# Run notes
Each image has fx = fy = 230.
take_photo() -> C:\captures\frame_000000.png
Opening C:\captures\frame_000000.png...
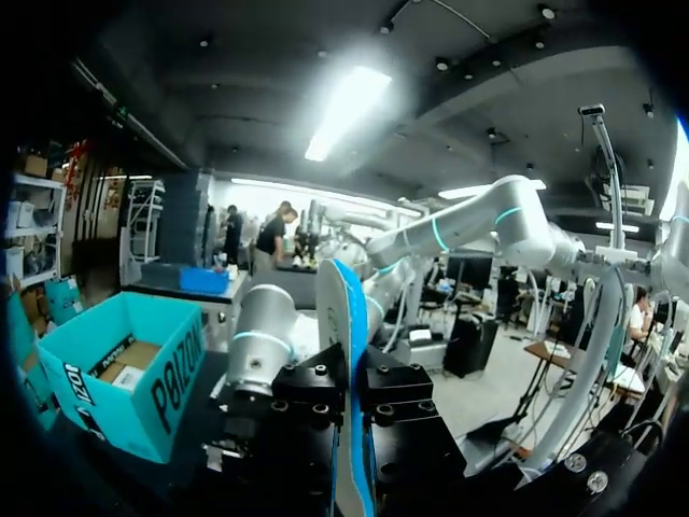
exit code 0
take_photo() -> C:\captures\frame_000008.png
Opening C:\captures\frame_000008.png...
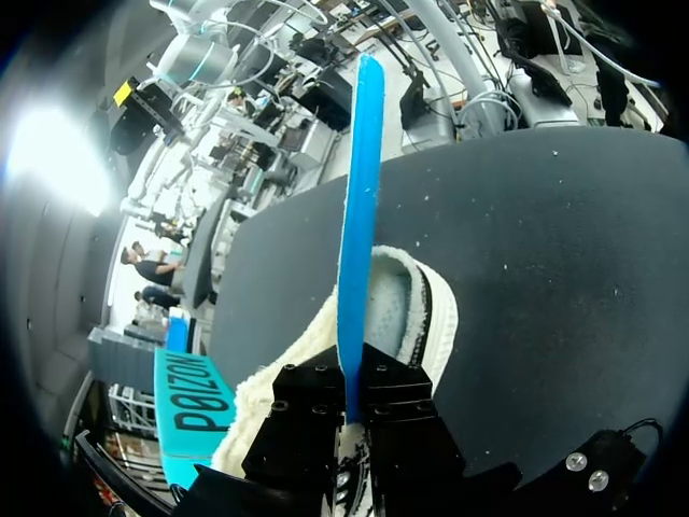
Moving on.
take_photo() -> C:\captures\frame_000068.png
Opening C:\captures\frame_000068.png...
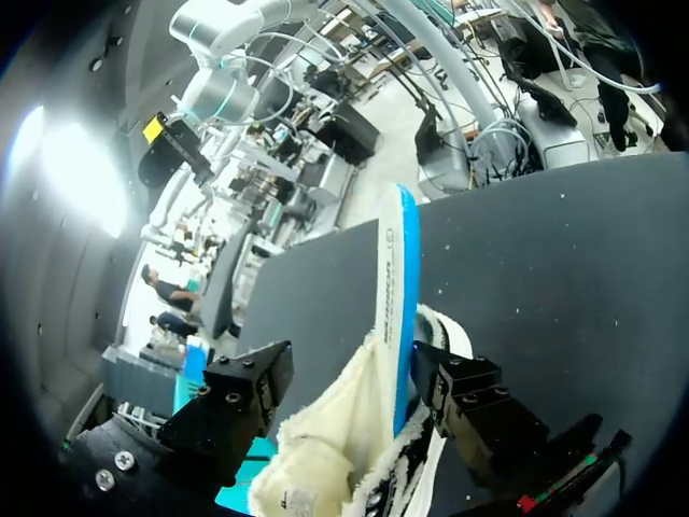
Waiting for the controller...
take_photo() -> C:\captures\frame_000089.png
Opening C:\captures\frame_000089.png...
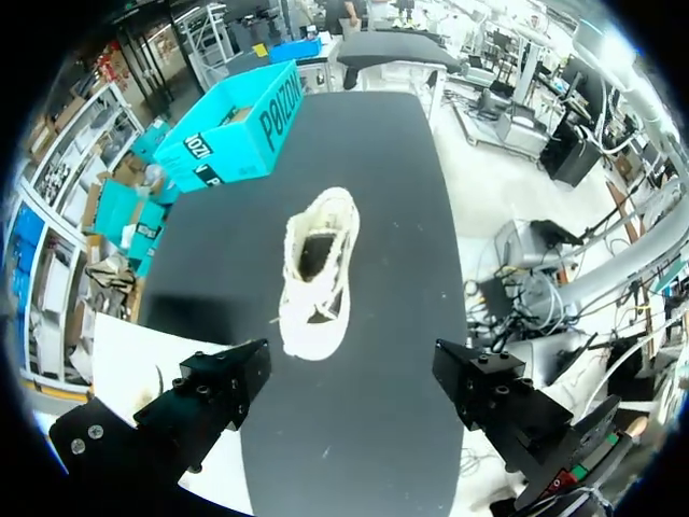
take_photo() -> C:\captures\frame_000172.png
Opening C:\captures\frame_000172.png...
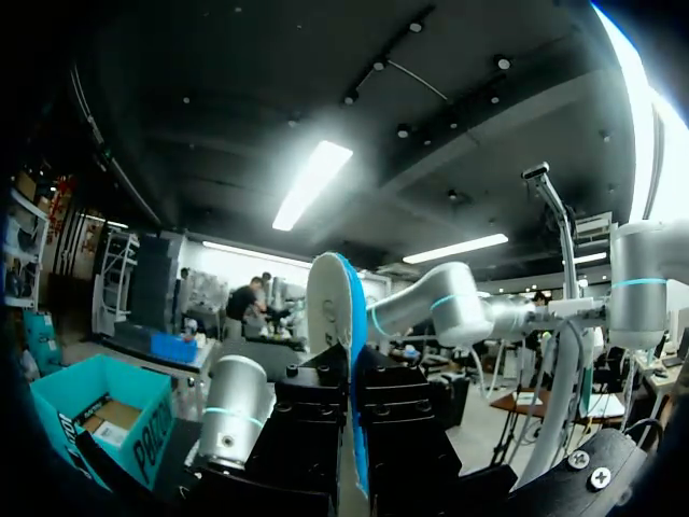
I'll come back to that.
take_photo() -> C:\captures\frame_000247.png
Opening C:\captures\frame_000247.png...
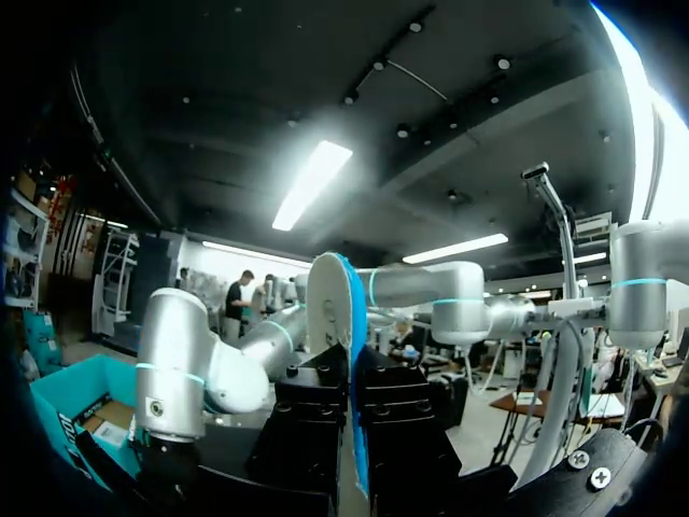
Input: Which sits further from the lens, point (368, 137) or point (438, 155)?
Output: point (368, 137)
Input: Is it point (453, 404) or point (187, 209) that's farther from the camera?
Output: point (187, 209)
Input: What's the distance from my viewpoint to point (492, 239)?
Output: around 3.25 m
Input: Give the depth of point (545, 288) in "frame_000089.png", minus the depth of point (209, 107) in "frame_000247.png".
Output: -1.16 m
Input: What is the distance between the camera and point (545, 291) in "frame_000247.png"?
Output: around 4.53 m
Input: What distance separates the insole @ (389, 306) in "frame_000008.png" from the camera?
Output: around 0.14 m
